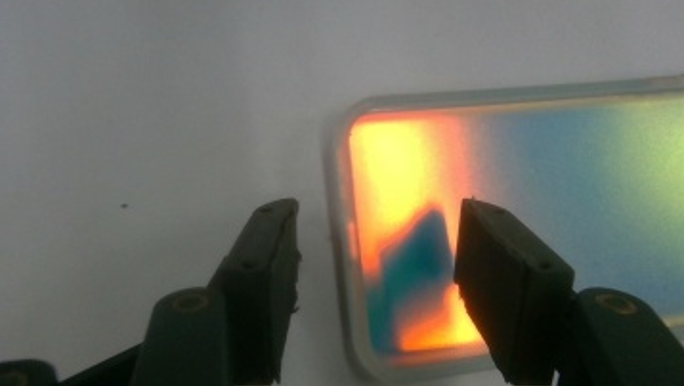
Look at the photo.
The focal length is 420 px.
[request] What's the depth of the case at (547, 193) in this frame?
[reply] 12.3 centimetres
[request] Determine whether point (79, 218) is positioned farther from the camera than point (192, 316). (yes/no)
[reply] yes
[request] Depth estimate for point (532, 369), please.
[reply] 6.9 centimetres
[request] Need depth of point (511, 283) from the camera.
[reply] 7.0 centimetres
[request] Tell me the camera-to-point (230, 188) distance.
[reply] 11.4 centimetres
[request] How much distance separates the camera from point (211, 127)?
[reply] 11.4 centimetres
